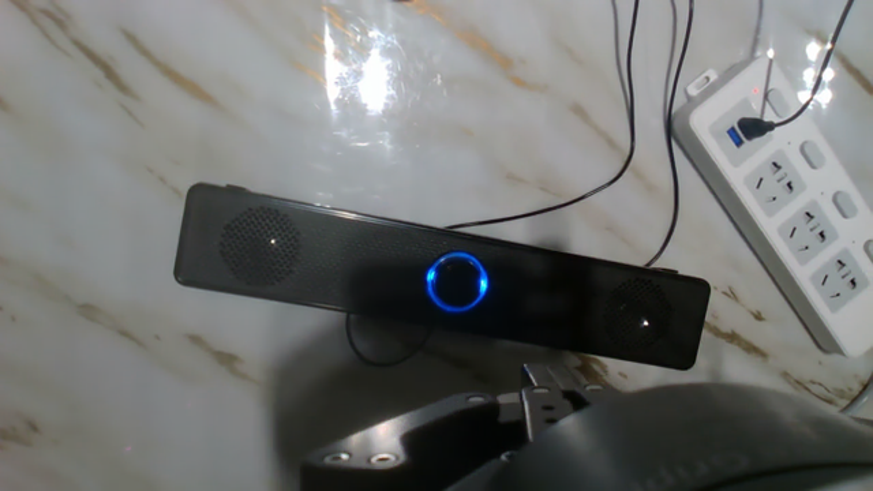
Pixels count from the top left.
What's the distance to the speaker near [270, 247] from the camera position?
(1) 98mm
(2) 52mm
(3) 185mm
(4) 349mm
(4)
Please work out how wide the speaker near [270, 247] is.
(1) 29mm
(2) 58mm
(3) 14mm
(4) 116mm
(2)
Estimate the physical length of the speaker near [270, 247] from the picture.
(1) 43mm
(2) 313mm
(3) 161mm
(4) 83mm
(2)
